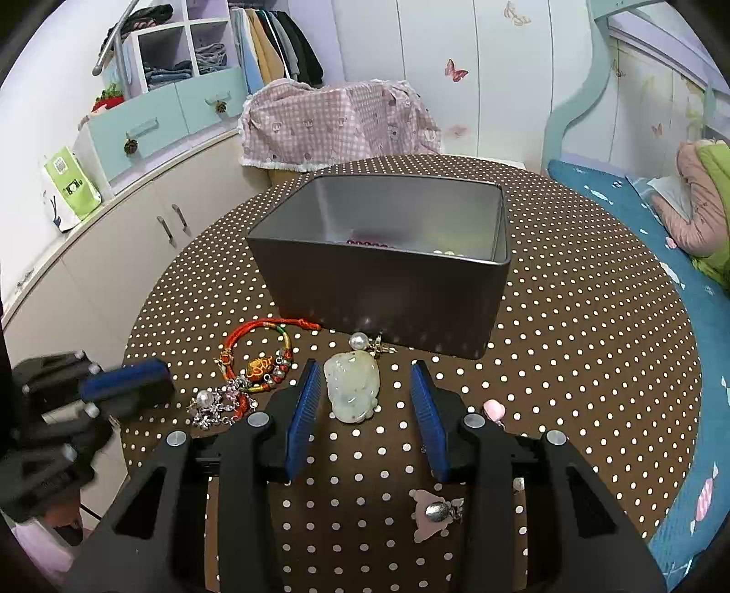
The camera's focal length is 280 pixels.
What is the depth value of the spot at pixel (438,395)?
Close to 9.3 centimetres.
What distance is the spot at pixel (405,304) from the camera at?
Somewhere near 14.0 centimetres.
Which is farther away in this picture, the spot at pixel (260,283) or the spot at pixel (191,335)?
The spot at pixel (260,283).
Report the depth value at the spot at pixel (294,285).
Its depth is about 16.3 centimetres.
Estimate depth: the spot at pixel (352,70).
Somewhere near 119.0 centimetres.
What's the length of the vector from the spot at pixel (438,395) to the spot at pixel (260,283)?
The distance is about 18.4 centimetres.
i need the depth for the spot at pixel (190,408)
Looks like 14.6 centimetres.
If I drew a straight line from the spot at pixel (190,408) to the spot at pixel (405,304), how long would it be?
Around 14.8 centimetres, point to point.
